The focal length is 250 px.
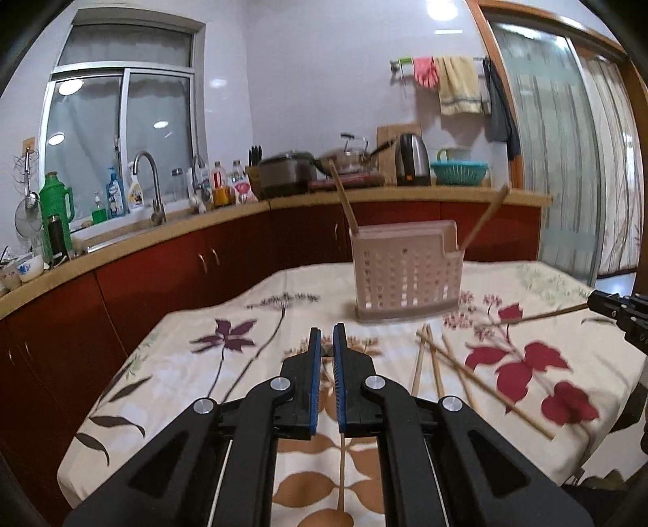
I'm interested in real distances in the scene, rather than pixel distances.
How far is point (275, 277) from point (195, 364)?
42.1 centimetres

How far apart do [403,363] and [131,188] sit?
4.634 feet

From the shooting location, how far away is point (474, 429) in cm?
4.7

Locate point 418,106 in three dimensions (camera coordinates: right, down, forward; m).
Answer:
(0.512, -0.915, 1.070)

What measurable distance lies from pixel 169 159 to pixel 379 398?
172.4 centimetres

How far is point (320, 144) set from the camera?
1.419 meters

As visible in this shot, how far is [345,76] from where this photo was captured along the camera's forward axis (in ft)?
3.833

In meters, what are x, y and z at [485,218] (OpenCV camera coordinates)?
(0.239, -0.082, 0.309)

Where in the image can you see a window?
(118, 134)

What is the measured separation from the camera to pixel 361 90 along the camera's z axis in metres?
1.168

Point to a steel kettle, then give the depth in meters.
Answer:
[412,158], 0.856 meters

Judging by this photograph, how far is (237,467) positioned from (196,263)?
830 millimetres

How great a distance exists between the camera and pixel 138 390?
0.261 metres

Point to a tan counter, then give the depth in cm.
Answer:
[227,216], 86.4 cm

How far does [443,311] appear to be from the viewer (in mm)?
388

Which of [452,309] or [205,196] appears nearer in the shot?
[452,309]

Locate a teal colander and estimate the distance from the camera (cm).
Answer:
(459, 170), 89.0 cm

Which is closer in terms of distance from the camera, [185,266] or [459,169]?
[185,266]

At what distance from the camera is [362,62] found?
108.2 cm

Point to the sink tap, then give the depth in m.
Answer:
[158, 215], 0.970 m

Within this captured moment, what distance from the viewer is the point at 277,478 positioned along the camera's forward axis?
0.163 m

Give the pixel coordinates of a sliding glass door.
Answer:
[558, 161]

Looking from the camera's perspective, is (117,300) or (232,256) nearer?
(117,300)
